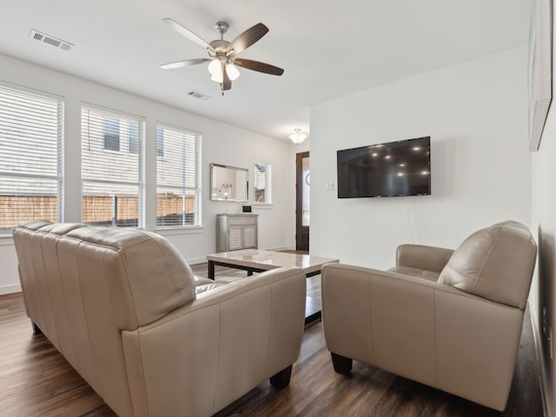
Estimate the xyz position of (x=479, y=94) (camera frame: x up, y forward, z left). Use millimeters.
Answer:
(1294, 3445, -2277)

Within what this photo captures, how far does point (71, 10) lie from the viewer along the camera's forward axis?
255 cm

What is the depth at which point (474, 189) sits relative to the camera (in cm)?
347

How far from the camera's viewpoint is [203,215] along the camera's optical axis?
5464 mm

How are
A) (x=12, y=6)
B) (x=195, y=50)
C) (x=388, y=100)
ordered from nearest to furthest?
1. (x=12, y=6)
2. (x=195, y=50)
3. (x=388, y=100)

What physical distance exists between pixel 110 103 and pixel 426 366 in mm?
4705

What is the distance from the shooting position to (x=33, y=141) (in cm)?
354

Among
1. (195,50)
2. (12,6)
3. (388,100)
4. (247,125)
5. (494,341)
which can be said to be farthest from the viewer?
(247,125)

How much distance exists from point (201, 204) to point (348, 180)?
105 inches

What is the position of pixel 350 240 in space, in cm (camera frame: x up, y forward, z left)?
(-48, 448, -107)

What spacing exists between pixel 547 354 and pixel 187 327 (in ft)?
4.99

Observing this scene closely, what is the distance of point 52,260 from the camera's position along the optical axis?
55.8 inches

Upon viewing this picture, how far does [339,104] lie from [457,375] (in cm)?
402

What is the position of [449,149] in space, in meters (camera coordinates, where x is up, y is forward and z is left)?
(0.70, 3.64, -2.05)

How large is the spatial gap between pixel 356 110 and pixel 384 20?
170 centimetres

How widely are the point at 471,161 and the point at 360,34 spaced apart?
1.91 m

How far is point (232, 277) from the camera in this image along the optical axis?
403cm

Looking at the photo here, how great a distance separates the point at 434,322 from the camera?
1.32 m

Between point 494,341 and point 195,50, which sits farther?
point 195,50

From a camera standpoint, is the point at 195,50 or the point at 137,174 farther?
the point at 137,174

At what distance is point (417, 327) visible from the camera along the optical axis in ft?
4.48

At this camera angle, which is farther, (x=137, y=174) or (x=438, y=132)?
(x=137, y=174)

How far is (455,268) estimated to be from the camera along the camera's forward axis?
4.46 ft
